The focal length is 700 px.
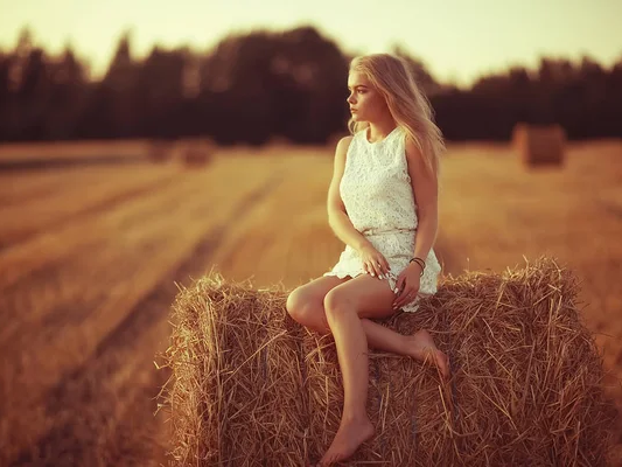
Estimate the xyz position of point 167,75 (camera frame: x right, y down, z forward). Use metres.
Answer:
(-8.68, -9.57, 42.44)

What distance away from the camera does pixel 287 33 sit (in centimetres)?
5147

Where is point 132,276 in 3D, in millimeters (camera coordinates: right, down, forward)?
(-2000, 477, 7861)

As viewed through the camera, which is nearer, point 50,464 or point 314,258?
point 50,464

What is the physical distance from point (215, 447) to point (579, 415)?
5.24ft

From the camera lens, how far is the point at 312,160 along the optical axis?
25.9 meters

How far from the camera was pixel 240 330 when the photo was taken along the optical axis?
10.7 feet

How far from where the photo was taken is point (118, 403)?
4.47 m

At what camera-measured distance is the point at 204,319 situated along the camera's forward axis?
10.7 feet

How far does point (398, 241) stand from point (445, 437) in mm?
915

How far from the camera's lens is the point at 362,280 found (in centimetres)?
318

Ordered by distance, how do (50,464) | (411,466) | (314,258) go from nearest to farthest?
(411,466) → (50,464) → (314,258)

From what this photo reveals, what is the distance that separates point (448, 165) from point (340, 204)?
1782 cm

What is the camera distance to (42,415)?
4330 mm

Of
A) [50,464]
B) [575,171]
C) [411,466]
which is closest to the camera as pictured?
[411,466]

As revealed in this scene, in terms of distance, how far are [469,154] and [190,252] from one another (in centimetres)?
1840

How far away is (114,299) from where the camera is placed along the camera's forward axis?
690 centimetres

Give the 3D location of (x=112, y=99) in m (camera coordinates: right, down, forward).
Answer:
(-10.75, -7.24, 38.01)

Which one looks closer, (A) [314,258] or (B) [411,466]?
(B) [411,466]

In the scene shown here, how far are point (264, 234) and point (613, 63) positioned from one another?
1140cm

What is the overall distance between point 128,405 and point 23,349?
1.55 metres

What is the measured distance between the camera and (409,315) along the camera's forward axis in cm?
332

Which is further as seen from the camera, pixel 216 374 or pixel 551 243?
pixel 551 243
